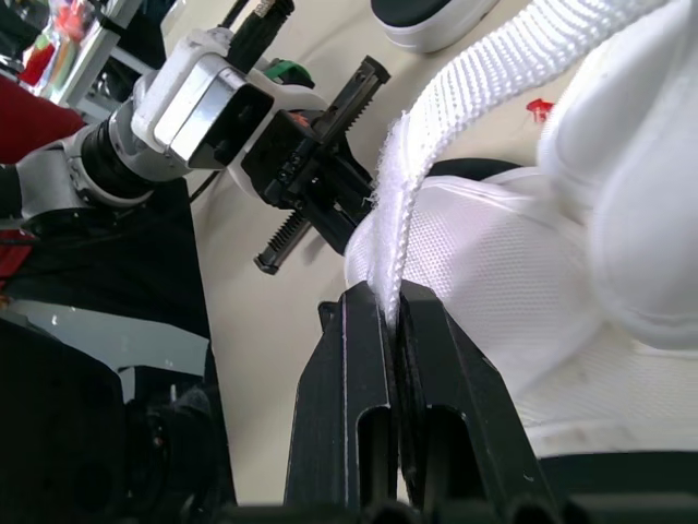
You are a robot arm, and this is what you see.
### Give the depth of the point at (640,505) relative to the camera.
roughly 48 mm

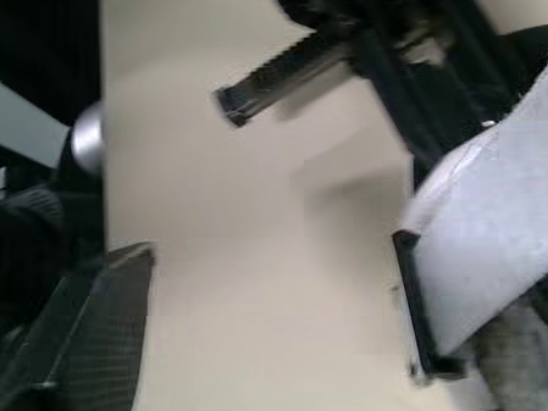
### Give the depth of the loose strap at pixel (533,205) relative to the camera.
roughly 69 mm

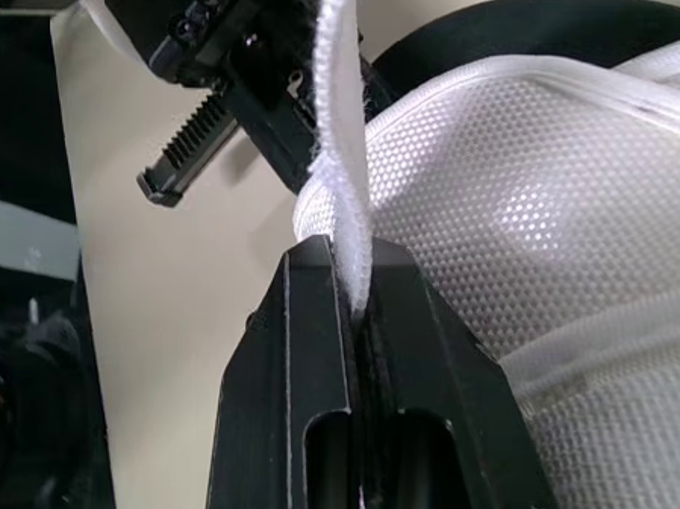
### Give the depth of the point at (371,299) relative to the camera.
roughly 77 mm

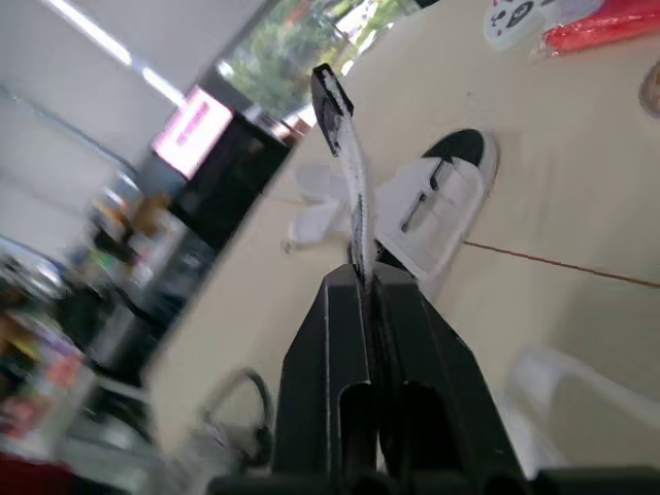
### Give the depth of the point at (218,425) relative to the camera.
roughly 456 mm

